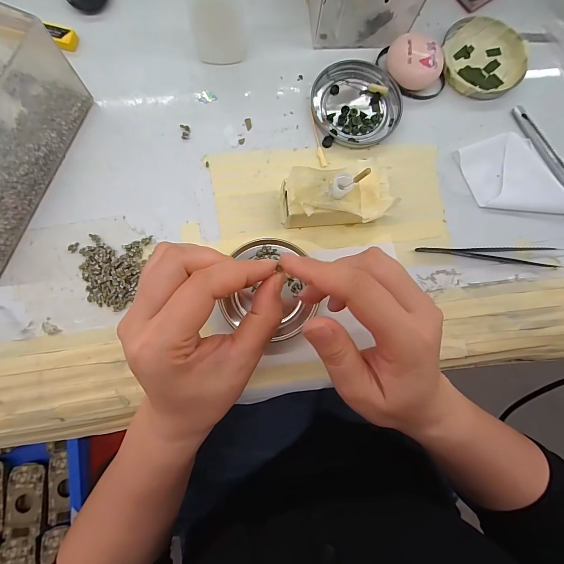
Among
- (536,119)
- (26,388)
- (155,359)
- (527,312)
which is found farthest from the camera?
(536,119)

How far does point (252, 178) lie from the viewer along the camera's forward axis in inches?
10.54

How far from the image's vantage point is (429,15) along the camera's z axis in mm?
298

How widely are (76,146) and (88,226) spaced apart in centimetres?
7.2

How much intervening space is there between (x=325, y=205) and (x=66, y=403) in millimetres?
237

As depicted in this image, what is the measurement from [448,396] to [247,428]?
8.91 inches

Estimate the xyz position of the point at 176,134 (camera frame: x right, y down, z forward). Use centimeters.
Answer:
(-9.1, -12.7, 27.0)

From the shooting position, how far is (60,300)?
0.244 metres

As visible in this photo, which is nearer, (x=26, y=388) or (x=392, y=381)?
(x=392, y=381)

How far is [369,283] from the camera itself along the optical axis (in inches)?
6.22

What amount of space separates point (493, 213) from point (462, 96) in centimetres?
11.4

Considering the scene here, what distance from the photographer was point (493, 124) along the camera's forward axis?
0.944ft

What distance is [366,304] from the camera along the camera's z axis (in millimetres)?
155

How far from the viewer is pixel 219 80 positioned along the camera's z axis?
28.0 centimetres

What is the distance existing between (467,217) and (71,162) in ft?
1.113

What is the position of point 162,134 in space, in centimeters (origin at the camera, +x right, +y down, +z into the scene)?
(-10.2, -12.7, 27.0)

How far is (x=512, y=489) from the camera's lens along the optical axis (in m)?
0.242

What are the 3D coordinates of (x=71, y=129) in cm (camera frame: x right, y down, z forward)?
(-17.2, -12.5, 25.7)

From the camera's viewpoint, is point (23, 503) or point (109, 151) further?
point (23, 503)

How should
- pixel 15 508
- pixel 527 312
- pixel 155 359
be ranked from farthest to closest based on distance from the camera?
pixel 15 508
pixel 527 312
pixel 155 359

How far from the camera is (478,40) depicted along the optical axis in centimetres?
29.8

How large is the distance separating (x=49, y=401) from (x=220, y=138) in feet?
0.798

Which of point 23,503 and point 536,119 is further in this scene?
point 23,503
